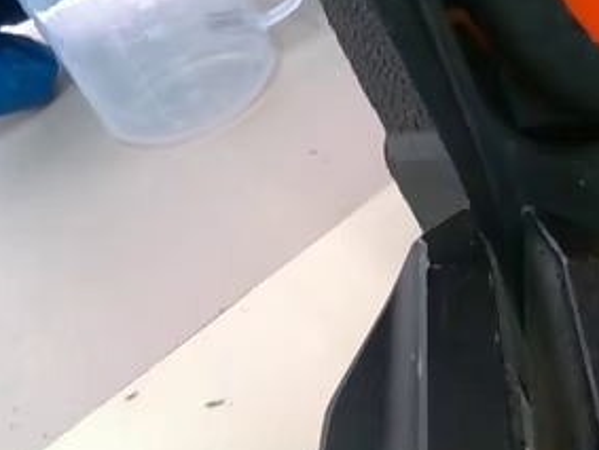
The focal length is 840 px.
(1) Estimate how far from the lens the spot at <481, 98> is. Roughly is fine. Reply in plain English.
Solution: It's roughly 9 centimetres from the lens.
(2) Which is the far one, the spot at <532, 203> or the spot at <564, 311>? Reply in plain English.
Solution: That's the spot at <532, 203>.
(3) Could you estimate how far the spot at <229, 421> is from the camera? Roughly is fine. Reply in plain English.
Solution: Roughly 23 centimetres from the viewpoint.
